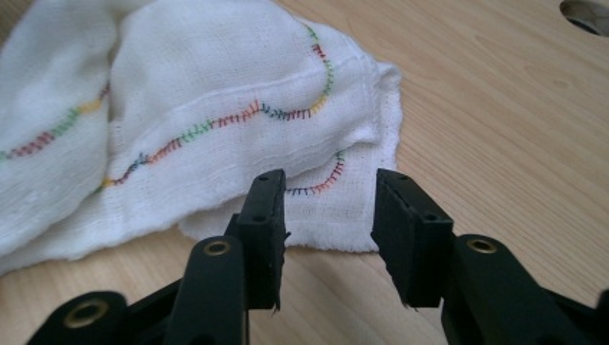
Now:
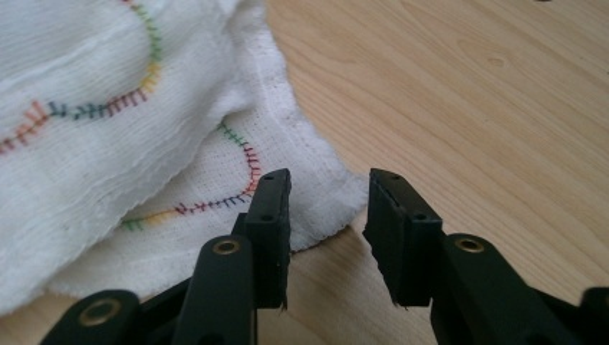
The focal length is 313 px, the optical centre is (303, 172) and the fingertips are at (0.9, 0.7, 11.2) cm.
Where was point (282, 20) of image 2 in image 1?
[380, 48]
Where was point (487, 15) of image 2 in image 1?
[553, 47]
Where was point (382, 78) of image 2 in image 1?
[459, 91]
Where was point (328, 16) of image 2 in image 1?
[416, 46]
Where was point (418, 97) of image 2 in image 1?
[489, 107]
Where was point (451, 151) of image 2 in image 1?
[517, 149]
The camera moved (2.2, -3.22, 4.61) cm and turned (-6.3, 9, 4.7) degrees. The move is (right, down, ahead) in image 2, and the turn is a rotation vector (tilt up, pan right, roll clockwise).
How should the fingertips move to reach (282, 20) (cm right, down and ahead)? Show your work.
Match in image 1: (380, 48)
Lens distortion: small
Corrected for the turn = (380, 48) rotated by (6.3, -9, -4.7) degrees = (320, 6)
Shift in x = 320 - 282 = 38 px
Pixels from centre = 320 - 303 = 17 px
Depth = (focal length * move right - pixels from centre * move ahead) / shift = (313 * 2.2 - 17 * 4.61) / 38 = (688.6 - 78.37) / 38 = 610.23 / 38 = 16.1 cm
Right of the camera = (x - centre x) * depth / focal length = (282 - 303) * 16.1 / 313 = -1.1 cm
Down from the camera = (y - centre y) * depth / focal length = (20 - 172) * 16.1 / 313 = -7.8 cm
From the fingertips = (right, down, depth) - fingertips = (-1.1, -7.8, 16.1) - (0.9, 0.7, 11.2) = (-2.0, -8.5, 4.9) cm
Is that point where the fingertips would close? no
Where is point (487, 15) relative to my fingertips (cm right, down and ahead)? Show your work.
Match in image 1: (553, 47)
Lens distortion: small
Corrected for the turn = (553, 47) rotated by (6.3, -9, -4.7) degrees = (480, 3)
Shift in y = 3 - 15 = -12 px
Pixels from centre = 3 - 172 = -169 px
Depth = (focal length * move down - pixels from centre * move ahead) / shift = (313 * (-3.22) - (-169) * 4.61) / (-12) = (-1007.86 - (-779.09)) / (-12) = -228.77 / (-12) = 19.1 cm
Right of the camera = (x - centre x) * depth / focal length = (487 - 303) * 19.1 / 313 = 11.2 cm
Down from the camera = (y - centre y) * depth / focal length = (15 - 172) * 19.1 / 313 = -9.6 cm
From the fingertips = (right, down, depth) - fingertips = (11.2, -9.6, 19.1) - (0.9, 0.7, 11.2) = (10.3, -10.3, 7.9) cm
Is that point where the fingertips would close? no
